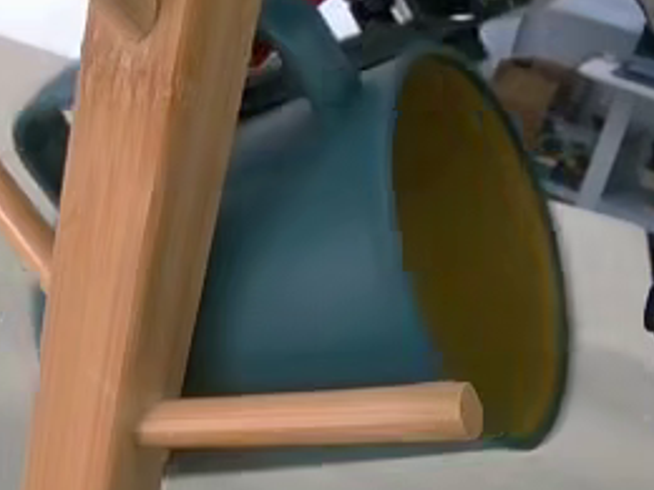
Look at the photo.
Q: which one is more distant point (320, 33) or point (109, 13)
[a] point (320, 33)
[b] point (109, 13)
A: a
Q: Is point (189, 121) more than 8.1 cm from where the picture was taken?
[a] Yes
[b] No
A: a
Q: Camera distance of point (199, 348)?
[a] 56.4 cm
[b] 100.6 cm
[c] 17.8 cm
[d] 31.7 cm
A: c
